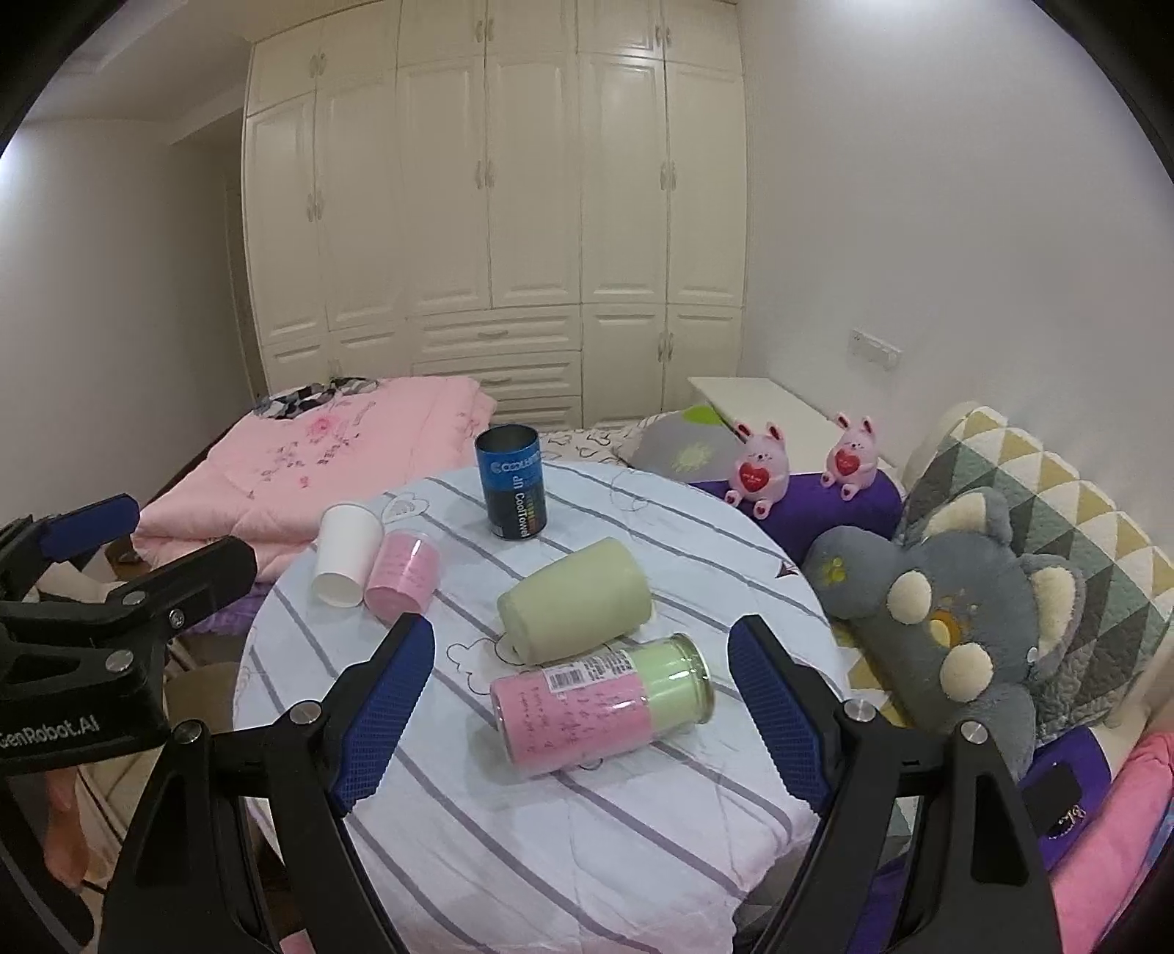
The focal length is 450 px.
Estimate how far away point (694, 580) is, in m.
0.414
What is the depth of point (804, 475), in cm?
84.7
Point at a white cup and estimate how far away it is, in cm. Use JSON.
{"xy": [343, 555], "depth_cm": 37.3}
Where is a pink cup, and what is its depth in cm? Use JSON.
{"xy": [404, 573], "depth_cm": 35.8}
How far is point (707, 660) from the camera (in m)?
0.332
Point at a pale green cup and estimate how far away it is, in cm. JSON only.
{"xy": [574, 600], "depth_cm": 32.0}
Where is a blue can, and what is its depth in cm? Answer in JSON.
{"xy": [512, 483], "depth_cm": 43.5}
